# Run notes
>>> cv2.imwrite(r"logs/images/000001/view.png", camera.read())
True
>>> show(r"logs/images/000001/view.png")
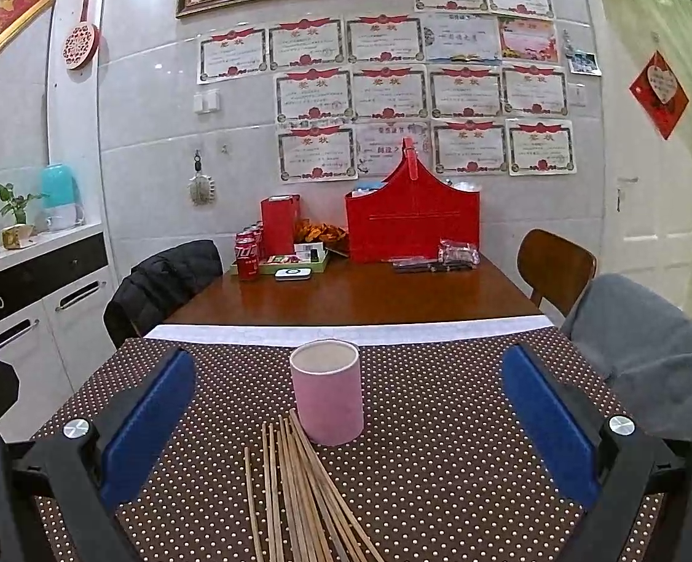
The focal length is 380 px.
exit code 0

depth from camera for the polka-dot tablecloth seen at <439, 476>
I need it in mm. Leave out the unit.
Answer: 362
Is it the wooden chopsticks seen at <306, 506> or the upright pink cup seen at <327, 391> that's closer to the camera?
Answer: wooden chopsticks
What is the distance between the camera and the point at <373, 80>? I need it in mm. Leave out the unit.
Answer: 1154
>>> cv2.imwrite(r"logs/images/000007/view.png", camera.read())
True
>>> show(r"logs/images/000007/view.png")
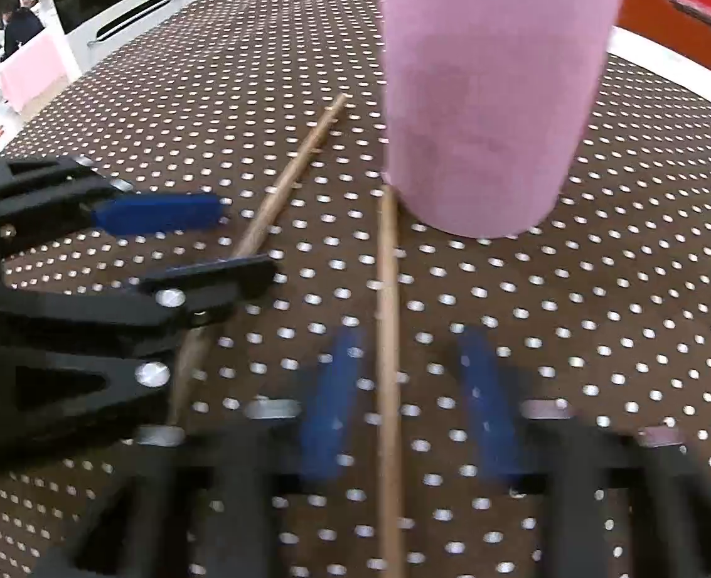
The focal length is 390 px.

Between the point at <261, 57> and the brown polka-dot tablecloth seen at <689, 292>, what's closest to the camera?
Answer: brown polka-dot tablecloth seen at <689, 292>
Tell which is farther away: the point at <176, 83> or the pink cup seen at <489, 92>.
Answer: point at <176, 83>
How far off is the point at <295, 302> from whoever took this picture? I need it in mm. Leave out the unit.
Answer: 141
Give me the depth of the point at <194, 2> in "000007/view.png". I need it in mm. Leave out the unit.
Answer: 345
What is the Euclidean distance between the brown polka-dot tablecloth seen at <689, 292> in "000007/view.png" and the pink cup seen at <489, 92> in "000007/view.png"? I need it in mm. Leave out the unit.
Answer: 122
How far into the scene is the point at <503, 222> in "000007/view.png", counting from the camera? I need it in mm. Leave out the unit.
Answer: 135
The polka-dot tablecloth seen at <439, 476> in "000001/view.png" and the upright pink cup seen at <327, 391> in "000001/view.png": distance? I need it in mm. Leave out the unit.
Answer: 155
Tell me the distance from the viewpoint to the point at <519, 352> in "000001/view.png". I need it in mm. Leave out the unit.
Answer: 103
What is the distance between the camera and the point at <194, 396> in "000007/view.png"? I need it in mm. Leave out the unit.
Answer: 126
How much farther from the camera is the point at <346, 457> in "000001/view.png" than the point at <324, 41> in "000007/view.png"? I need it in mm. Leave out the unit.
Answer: 157
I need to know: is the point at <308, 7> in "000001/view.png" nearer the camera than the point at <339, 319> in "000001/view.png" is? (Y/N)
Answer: N
